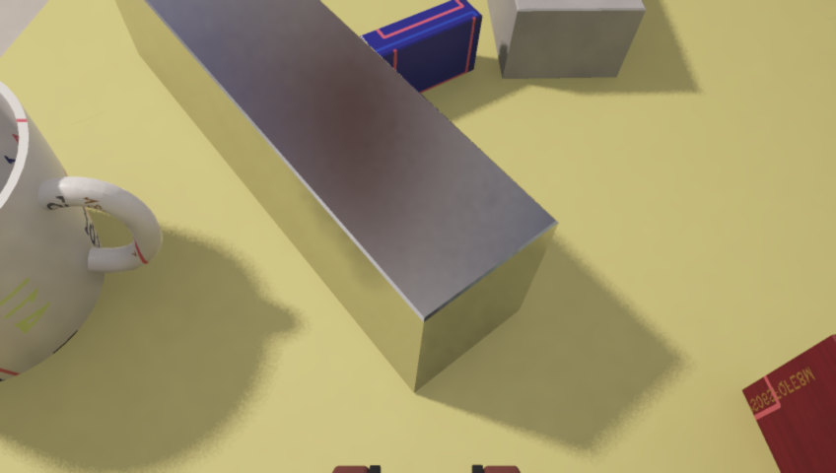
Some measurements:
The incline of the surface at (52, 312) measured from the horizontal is 84°.
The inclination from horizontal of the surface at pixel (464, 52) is 90°.
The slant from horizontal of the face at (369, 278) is 90°.
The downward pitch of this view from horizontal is 59°.
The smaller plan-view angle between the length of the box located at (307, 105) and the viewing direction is 44°.
